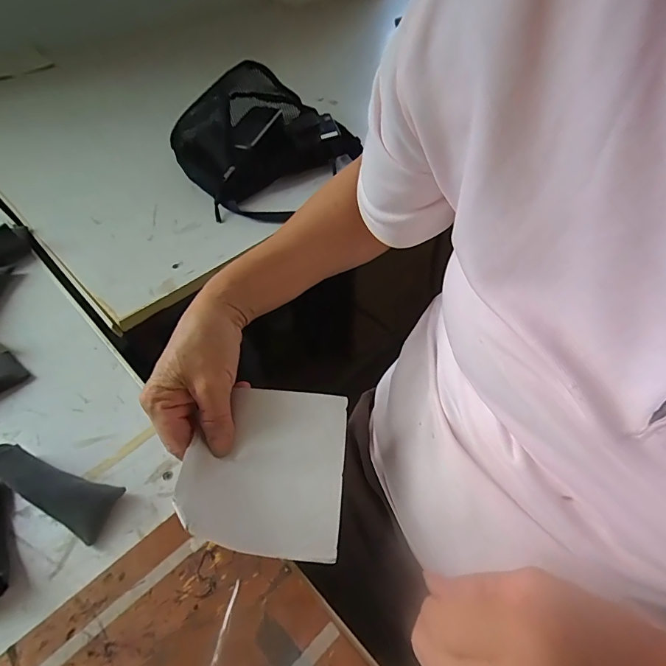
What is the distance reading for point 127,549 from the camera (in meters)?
0.30

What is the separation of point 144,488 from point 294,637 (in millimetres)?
162

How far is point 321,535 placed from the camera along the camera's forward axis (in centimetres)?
27.6

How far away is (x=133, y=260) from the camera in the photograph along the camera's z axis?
1.627 feet

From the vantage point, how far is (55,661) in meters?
0.26

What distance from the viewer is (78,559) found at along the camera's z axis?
11.82 inches

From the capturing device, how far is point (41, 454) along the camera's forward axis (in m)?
0.35

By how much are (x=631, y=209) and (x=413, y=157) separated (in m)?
0.12

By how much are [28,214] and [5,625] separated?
0.48 metres

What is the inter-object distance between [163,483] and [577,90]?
1.193 feet

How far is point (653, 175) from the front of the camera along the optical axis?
5.88 inches

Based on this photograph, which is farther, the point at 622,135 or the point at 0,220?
the point at 0,220

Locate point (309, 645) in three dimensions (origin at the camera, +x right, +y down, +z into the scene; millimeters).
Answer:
(-15, 199, 263)

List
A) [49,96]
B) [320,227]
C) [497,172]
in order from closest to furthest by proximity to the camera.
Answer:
[497,172] → [320,227] → [49,96]

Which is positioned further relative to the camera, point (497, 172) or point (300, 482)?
point (300, 482)

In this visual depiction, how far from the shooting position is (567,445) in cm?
20.0

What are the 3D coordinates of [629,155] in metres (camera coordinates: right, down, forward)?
(0.108, -0.065, 0.150)

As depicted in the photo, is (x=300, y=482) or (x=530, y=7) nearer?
(x=530, y=7)

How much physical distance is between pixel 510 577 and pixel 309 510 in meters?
0.13

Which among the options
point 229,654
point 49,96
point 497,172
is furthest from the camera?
point 49,96

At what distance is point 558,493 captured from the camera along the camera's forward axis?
8.91 inches

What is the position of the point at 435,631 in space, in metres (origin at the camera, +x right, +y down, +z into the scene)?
(0.049, 0.143, 0.197)

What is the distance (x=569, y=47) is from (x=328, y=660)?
0.34 metres
